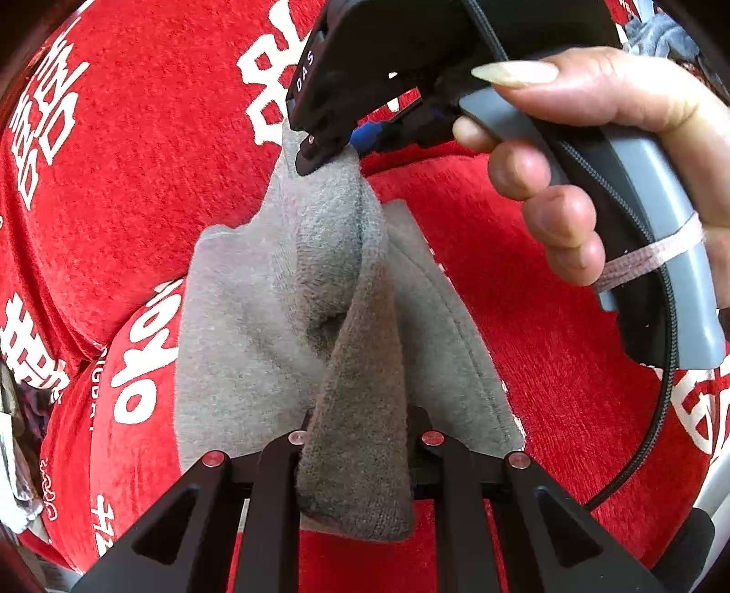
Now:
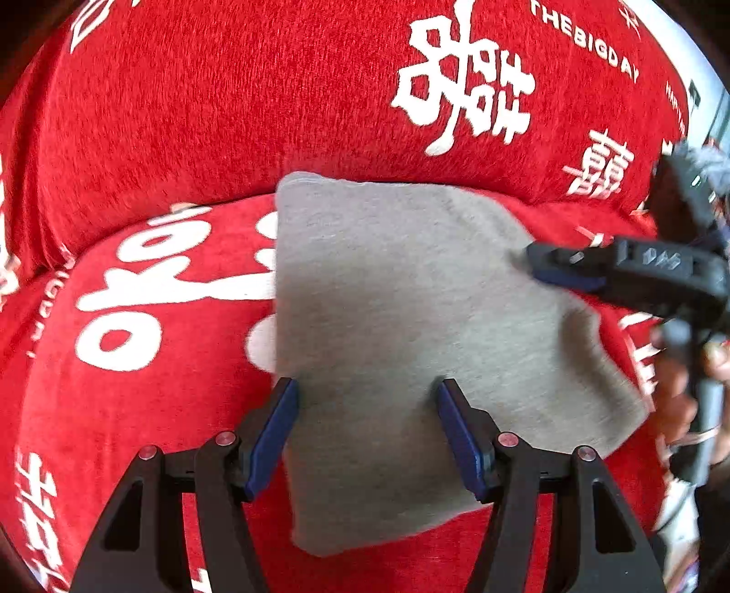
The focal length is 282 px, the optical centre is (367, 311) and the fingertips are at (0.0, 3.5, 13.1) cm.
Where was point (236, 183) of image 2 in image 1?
[185, 258]
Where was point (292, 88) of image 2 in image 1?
[178, 175]
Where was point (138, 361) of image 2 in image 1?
[147, 413]
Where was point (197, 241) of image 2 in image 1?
[173, 314]
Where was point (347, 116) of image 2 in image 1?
[228, 172]
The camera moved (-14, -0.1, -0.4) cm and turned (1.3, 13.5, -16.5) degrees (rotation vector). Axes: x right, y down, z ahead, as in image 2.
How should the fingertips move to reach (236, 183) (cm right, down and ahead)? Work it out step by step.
Same point in image 1: (185, 258)
Lens distortion: too large to triangulate
Depth ≈ 26.5 cm
Right of the camera ≈ -14.6 cm
Down from the camera ≈ -14.3 cm
From the fingertips = (right, down, depth) - fingertips = (-14.6, -14.3, 26.5) - (0.0, 3.5, 13.1) = (-14.6, -17.8, 13.4) cm
Between the fingers? no
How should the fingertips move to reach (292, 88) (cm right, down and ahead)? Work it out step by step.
Same point in image 1: (178, 175)
Lens distortion: too large to triangulate
Depth ≈ 19.2 cm
Right of the camera ≈ -6.9 cm
Down from the camera ≈ -20.6 cm
From the fingertips = (right, down, depth) - fingertips = (-6.9, -20.6, 19.2) - (0.0, 3.5, 13.1) = (-6.9, -24.1, 6.1) cm
Between the fingers? no
